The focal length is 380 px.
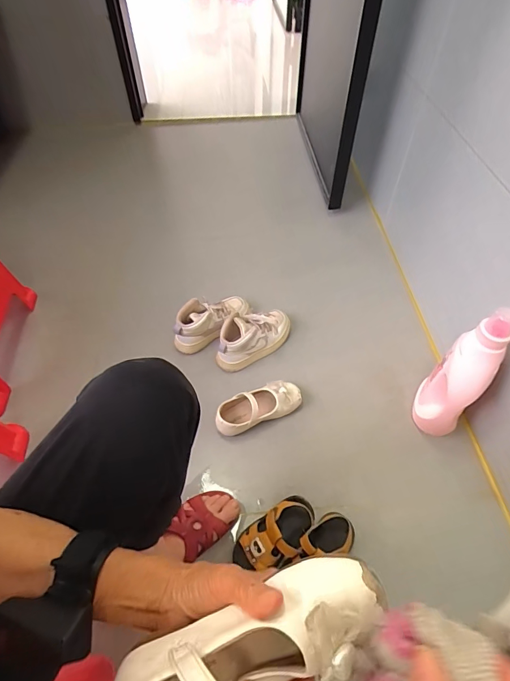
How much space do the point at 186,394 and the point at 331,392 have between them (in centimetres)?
50.8

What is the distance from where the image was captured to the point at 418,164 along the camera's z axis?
1009 mm

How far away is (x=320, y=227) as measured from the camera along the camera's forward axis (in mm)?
1322

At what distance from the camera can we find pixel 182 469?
1.252ft

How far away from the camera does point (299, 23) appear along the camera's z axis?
214.6 centimetres

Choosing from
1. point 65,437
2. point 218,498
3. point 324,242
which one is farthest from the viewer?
point 324,242

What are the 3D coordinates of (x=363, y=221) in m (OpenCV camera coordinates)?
(0.355, -0.391, 1.261)

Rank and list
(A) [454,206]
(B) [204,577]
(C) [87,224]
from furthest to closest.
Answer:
(C) [87,224] → (A) [454,206] → (B) [204,577]

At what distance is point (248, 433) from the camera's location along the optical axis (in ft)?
2.574

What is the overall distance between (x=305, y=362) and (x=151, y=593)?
2.044ft

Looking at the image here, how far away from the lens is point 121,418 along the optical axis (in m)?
0.368

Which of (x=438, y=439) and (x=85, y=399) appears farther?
(x=438, y=439)

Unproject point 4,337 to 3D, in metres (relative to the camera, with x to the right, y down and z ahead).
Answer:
(-0.622, -0.008, 0.952)

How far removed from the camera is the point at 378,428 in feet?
2.639

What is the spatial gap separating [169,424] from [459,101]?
3.057ft

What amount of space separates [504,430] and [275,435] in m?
0.412

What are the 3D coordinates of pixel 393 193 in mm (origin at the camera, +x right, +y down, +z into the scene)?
(401, -426, 1116)

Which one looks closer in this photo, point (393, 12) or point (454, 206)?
point (454, 206)

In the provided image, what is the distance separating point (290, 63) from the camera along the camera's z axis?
226.4 centimetres

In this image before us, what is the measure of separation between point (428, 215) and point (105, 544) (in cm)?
107.2

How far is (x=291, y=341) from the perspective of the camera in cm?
91.1

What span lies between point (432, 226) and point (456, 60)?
0.367 m

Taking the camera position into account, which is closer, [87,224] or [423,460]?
[423,460]
